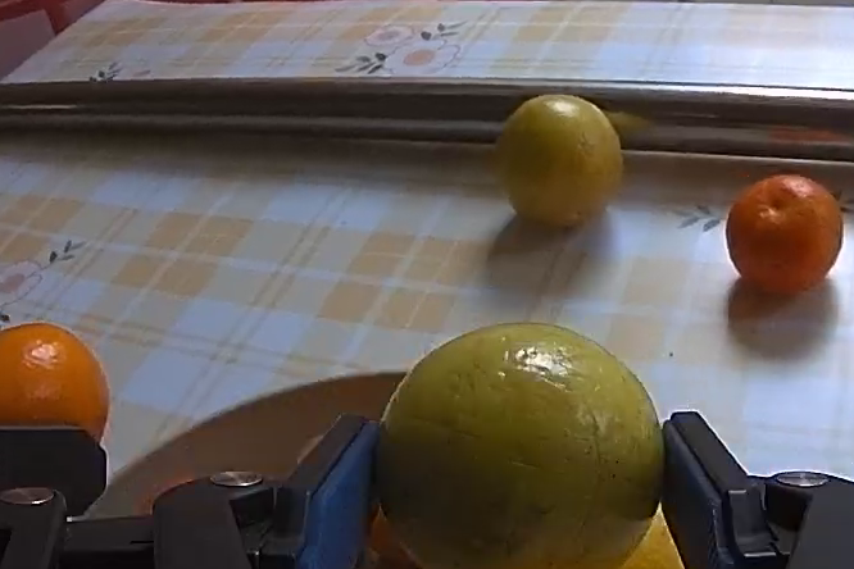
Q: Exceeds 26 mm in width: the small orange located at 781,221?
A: Yes.
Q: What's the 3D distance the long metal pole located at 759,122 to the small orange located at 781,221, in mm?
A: Around 71 mm.
